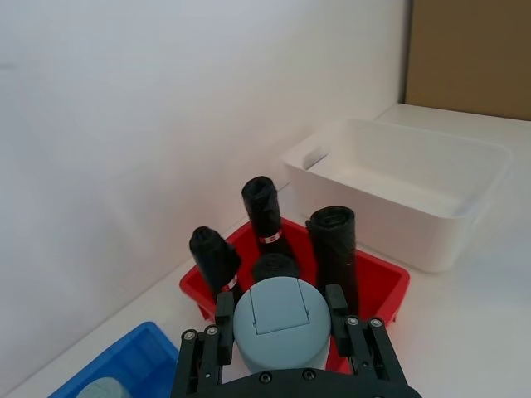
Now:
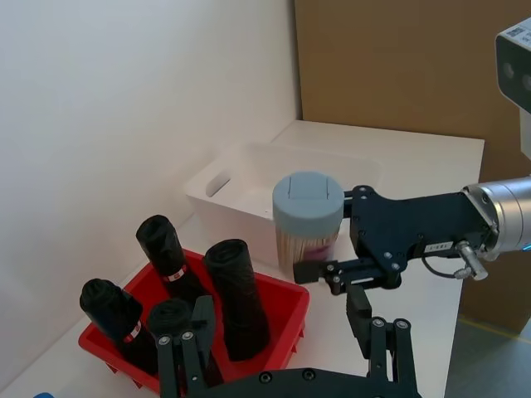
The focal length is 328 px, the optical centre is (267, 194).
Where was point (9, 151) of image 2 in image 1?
[140, 103]
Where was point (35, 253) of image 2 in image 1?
[149, 199]
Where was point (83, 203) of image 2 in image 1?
[192, 160]
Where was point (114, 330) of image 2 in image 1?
[214, 278]
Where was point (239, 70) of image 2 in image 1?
[347, 43]
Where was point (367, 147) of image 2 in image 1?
[481, 135]
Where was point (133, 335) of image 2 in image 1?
[229, 286]
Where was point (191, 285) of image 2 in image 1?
[284, 251]
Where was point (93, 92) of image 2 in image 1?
[212, 54]
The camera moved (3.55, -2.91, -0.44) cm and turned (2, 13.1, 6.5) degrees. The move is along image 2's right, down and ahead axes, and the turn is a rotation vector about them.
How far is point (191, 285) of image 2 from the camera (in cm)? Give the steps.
In image 1: (284, 251)
Lens distortion: small
Without the rotation = (284, 251) rotated by (-2, -13.1, -6.5) degrees = (216, 266)
Disparity in x = 216 - 191 = 25 px
Pixels from centre = 216 - 267 = -51 px
Depth = (focal length * move right - pixels from centre * move ahead) / disparity = (328 * 3.55 - (-51) * (-0.44)) / 25 = (1164.4 - 22.44) / 25 = 1141.96 / 25 = 45.7 cm
